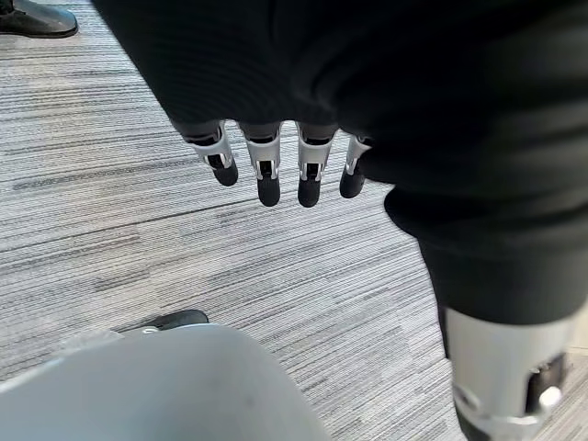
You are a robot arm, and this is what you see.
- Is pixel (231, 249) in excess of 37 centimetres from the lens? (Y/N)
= Y.
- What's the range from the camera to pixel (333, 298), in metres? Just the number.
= 0.634
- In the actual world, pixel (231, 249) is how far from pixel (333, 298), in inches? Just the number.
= 9.7
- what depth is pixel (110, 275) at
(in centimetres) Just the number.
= 47.2
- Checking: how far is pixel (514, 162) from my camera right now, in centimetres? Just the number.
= 4.5
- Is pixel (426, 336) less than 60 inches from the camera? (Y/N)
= Y.
